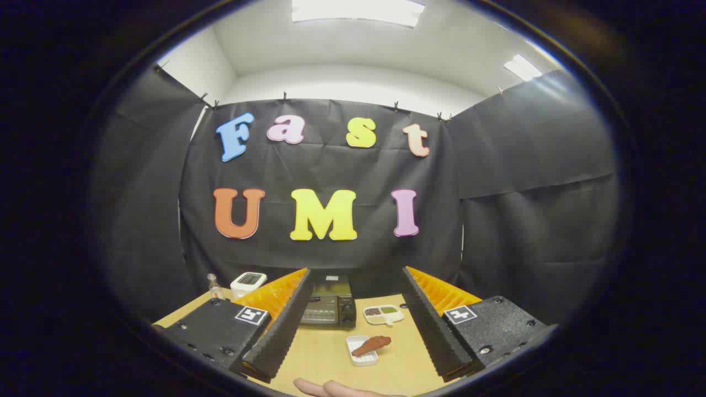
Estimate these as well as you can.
For point x=421, y=99 and the white kitchen scale near x=247, y=284, whose distance to the camera is larger? point x=421, y=99
Say the depth of point x=327, y=106. Give it in mm. A rough figure will do. 1044
how far behind the toaster oven near x=329, y=303, depth-wise, is the white divided dish near x=384, y=314 in mm? A rough figure will do. 133
Give me the range from the camera to point x=348, y=223. Give it in mm. A rough figure will do. 942
Which sits further from the lens, point x=450, y=131 or point x=372, y=190? point x=450, y=131
